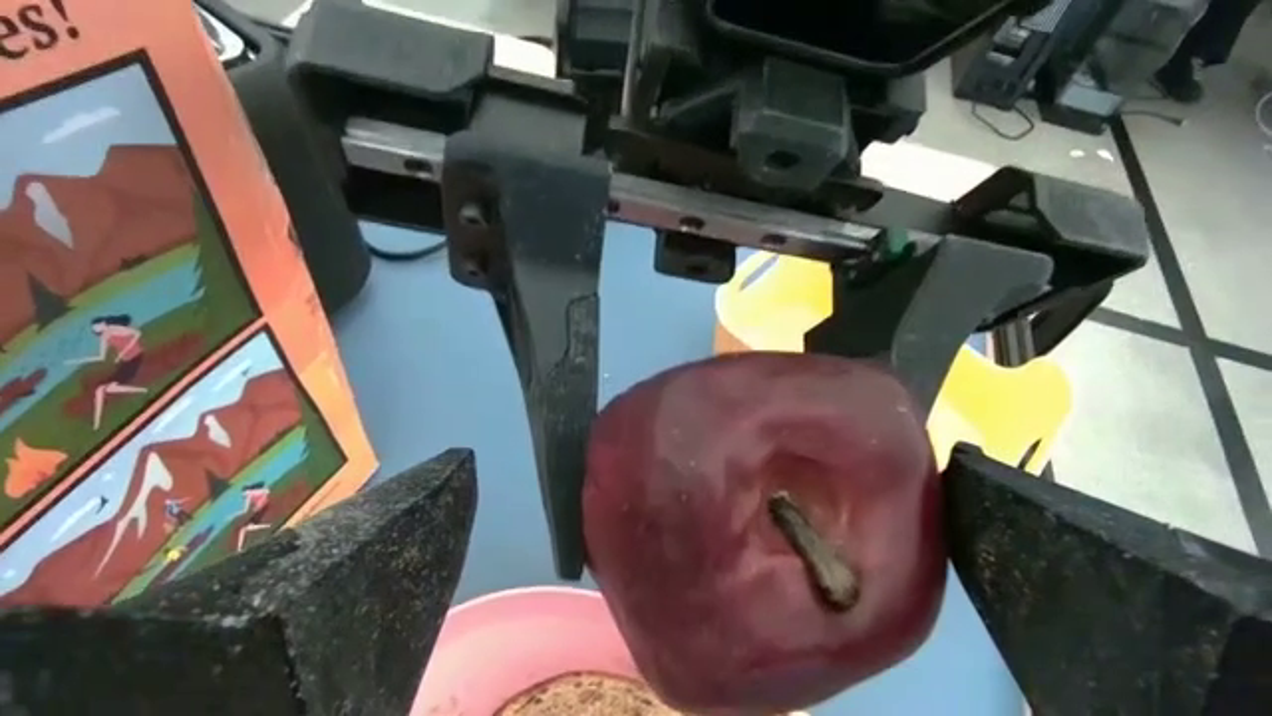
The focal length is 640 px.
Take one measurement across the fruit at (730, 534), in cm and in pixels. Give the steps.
Actual size ≈ 5.4 cm
Opposite edges: (587, 546), (938, 519)
Apparent size = √((938 - 587)² + (546 - 519)²) = 352 px
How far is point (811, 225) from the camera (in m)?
0.147
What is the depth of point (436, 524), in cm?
8.9
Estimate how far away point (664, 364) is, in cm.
44.6
